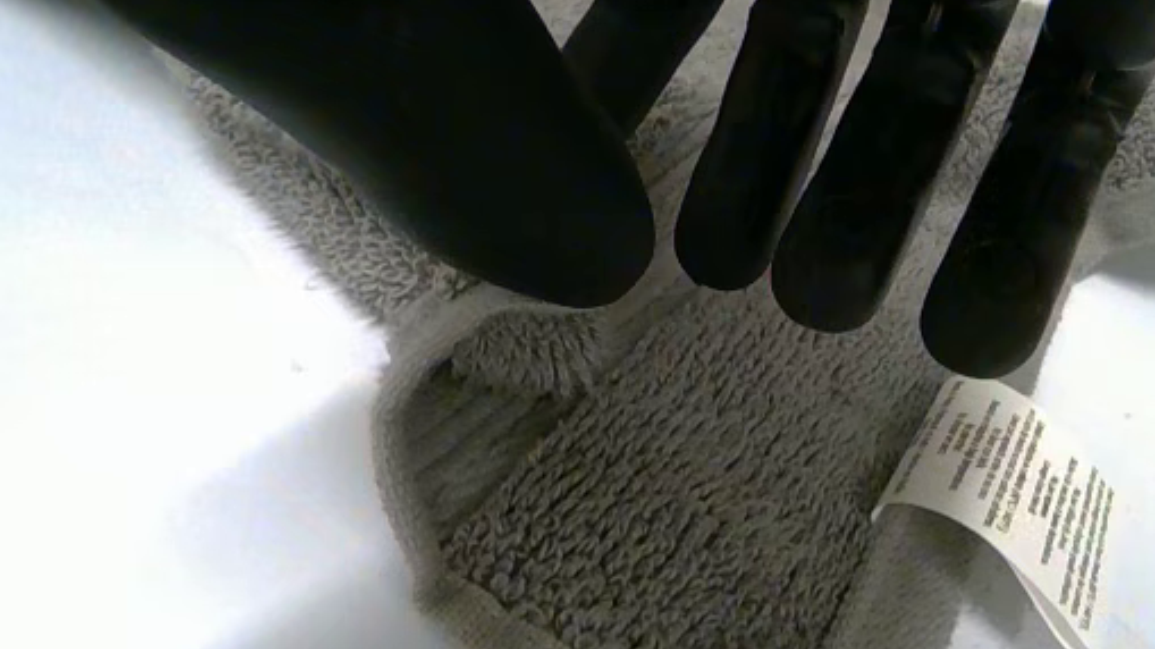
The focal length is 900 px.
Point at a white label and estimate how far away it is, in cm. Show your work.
Pixel: (1015, 507)
Endpoints: (915, 434), (1104, 564)
Span in pixels = √((1104 − 915)² + (564 − 434)²) = 229 px
Real span ≈ 3.8 cm
Distance = focal length × real span ÷ span in pixels = 900 × 3.8 ÷ 229 = 14.9 cm
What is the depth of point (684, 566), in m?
0.12
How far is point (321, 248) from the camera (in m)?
0.15
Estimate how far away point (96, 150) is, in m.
0.16
